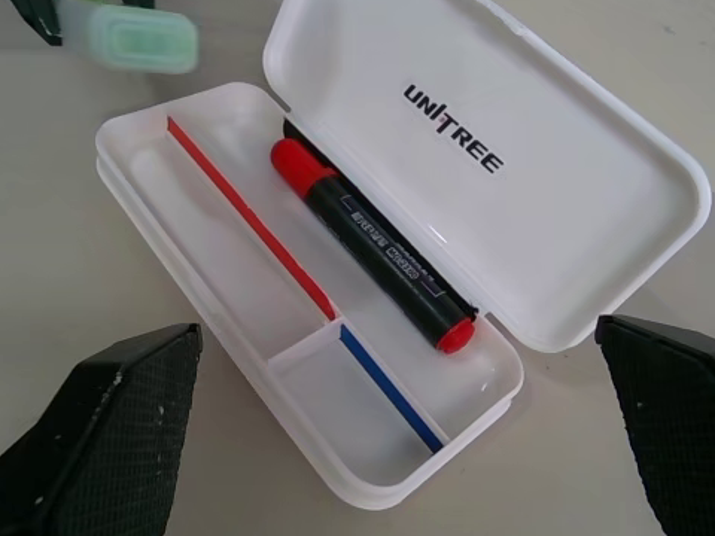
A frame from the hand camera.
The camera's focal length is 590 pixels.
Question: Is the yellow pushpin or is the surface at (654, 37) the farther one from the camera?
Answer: This photo doesn't show any yellow pushpin.

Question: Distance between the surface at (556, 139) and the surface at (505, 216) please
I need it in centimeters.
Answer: I'd say 3.9 cm.

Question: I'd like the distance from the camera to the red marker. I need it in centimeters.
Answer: The depth is 25.9 cm.

